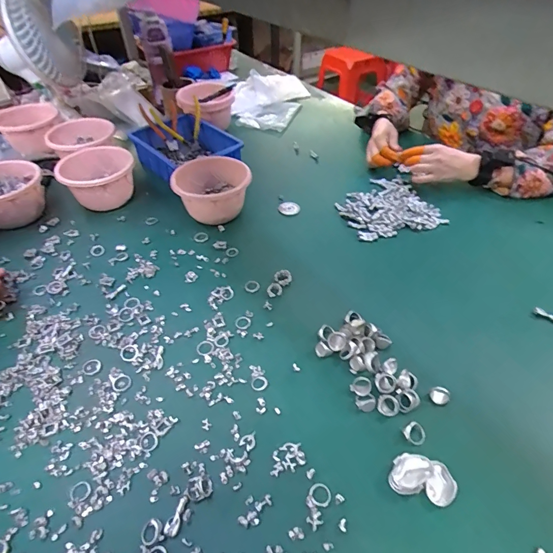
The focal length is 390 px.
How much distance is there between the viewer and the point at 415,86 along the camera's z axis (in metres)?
1.006

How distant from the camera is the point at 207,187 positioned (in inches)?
31.22

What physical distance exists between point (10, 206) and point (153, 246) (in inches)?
10.47

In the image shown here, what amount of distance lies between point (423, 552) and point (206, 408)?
0.924 feet

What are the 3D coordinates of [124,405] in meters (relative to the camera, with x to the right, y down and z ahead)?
(-0.196, 0.167, 0.499)

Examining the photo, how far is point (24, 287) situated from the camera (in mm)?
645

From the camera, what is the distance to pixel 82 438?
0.469 metres

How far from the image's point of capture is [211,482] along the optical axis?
43.2cm

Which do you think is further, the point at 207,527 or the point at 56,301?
the point at 56,301

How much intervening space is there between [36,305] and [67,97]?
592 millimetres

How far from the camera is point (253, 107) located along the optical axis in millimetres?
1102

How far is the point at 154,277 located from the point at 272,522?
41.8 centimetres

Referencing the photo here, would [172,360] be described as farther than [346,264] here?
No

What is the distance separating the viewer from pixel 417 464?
0.426 m

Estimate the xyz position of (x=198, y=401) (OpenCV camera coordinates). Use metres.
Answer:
(-0.101, 0.163, 0.501)

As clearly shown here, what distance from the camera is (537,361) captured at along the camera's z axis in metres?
0.545

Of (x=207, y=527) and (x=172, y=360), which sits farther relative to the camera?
(x=172, y=360)

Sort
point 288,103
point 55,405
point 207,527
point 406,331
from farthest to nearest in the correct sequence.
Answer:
1. point 288,103
2. point 406,331
3. point 55,405
4. point 207,527

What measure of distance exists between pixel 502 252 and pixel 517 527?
1.447 ft

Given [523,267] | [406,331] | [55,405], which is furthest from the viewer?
[523,267]

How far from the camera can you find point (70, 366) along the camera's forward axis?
0.539 metres

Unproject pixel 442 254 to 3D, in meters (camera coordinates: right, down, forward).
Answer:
(0.294, -0.038, 0.681)

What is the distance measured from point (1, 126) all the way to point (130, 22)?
67.3 cm
